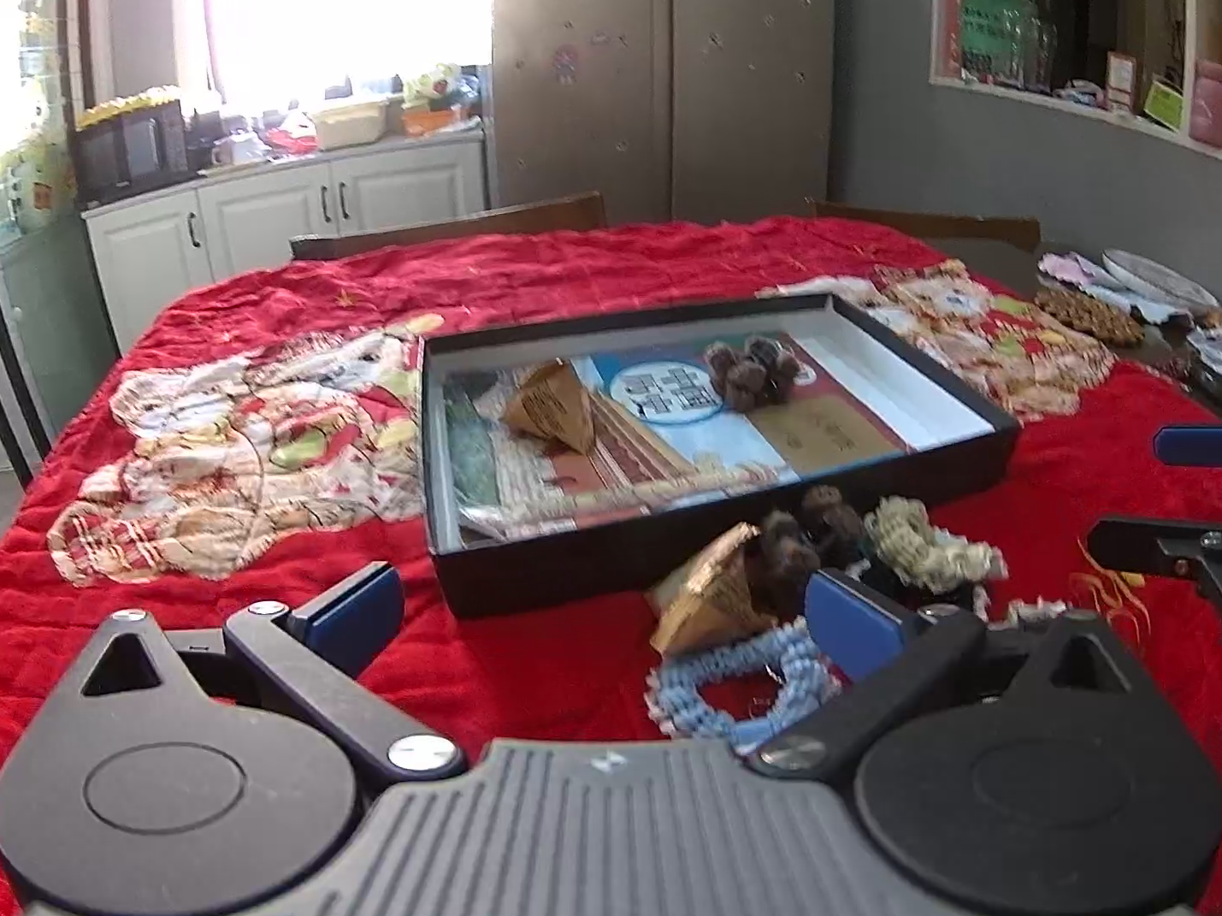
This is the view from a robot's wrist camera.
What distance is the brown paper packet @ (702, 604) from the camera at, in inches? 8.8
What distance is the shallow black-rimmed box from the camera at, in inches? 10.2
What distance is the brown paper-wrapped pyramid packet @ (550, 407) from the camera at, in inches? 13.8
What gripper opening do I need for the brown paper-wrapped pyramid packet @ (550, 407), in inches? 1.7
